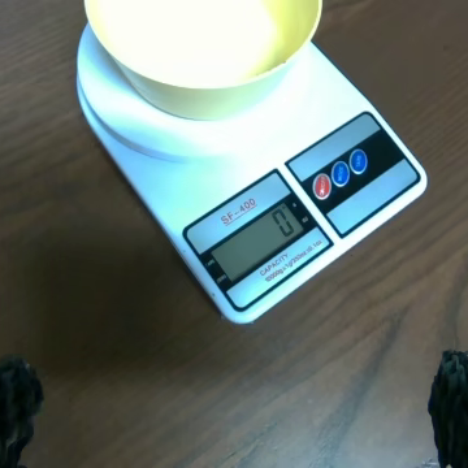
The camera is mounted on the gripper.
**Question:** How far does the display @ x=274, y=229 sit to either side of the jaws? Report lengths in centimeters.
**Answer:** 2.1 to the right

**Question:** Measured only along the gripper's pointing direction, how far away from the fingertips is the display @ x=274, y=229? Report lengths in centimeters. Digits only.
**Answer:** 14.5

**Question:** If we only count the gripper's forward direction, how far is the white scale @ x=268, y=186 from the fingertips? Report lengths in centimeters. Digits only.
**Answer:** 16.1

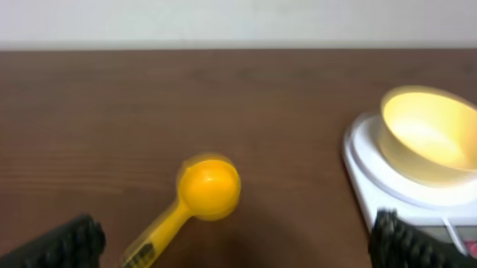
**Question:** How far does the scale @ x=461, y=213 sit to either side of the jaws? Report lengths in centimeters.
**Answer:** 22.4 to the right

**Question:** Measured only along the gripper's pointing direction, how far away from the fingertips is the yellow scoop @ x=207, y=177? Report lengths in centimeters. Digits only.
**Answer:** 18.8

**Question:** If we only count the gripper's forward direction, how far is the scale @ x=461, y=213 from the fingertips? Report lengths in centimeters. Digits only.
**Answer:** 14.8

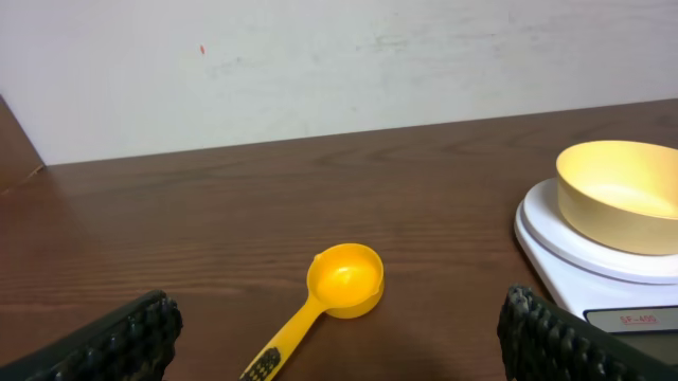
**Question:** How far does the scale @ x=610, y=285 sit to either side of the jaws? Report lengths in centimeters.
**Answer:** 20.0 to the right

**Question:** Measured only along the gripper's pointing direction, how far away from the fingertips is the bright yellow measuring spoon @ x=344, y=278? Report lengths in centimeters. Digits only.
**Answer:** 17.2

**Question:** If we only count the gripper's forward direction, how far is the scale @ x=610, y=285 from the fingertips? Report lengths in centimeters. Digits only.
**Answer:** 12.5

